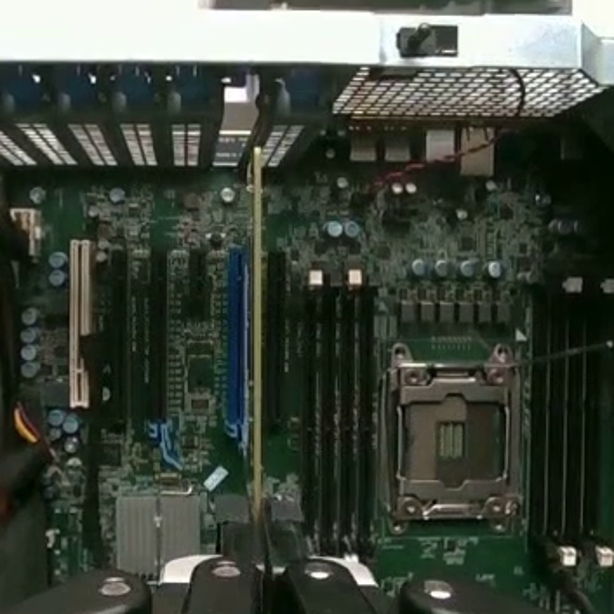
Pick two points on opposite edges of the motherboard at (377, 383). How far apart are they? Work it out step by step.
Actual size ≈ 31.6 cm
Opposite edges: (22, 374), (608, 390)
Apparent size = √((608 - 22)² + (390 - 374)²) = 586 px
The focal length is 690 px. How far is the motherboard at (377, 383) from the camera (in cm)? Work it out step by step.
Distance = focal length × actual size / apparent size = 690 × 31.6 / 586 = 37.2 cm
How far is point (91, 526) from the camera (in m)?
0.364
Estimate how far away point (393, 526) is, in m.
0.369
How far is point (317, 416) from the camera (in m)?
0.365
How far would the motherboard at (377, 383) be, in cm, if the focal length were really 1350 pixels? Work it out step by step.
Distance = focal length × actual size / apparent size = 1350 × 31.6 / 586 = 72.8 cm
